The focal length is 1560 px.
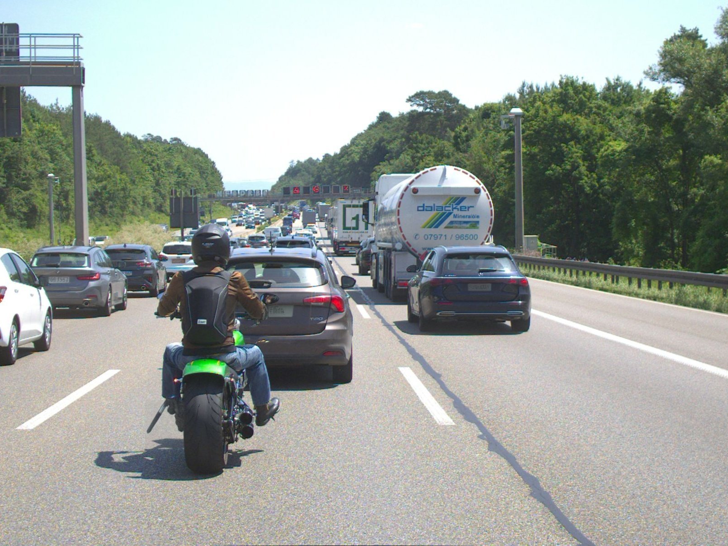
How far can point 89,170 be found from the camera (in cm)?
5407

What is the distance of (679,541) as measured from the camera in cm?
821

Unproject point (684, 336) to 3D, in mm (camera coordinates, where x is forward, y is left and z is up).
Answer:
(25313, -5177, -1014)

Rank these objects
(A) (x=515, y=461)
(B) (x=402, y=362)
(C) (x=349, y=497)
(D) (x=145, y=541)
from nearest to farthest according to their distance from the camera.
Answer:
1. (D) (x=145, y=541)
2. (C) (x=349, y=497)
3. (A) (x=515, y=461)
4. (B) (x=402, y=362)

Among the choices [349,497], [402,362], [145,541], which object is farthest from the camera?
[402,362]

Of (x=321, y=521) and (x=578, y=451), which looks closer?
(x=321, y=521)

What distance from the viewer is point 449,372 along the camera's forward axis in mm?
18687

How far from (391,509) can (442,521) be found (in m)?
0.53

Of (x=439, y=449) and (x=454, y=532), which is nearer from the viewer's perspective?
(x=454, y=532)

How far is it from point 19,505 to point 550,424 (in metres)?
5.59

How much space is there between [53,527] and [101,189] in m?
47.2

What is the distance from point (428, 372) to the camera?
1861 cm

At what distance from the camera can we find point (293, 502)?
366 inches

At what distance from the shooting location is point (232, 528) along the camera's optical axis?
8.44 meters

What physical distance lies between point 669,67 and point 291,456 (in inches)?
2757

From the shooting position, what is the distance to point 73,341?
79.1ft

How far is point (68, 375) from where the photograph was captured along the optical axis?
59.5ft

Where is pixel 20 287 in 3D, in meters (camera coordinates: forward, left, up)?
(19.41, 4.29, -0.18)

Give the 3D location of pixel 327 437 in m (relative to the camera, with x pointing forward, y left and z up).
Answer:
(12.61, 0.30, -1.32)

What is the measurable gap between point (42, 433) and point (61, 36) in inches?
1733

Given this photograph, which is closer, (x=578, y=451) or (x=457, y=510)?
(x=457, y=510)

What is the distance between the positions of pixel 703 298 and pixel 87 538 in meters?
31.1

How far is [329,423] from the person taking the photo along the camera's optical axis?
13.4 metres
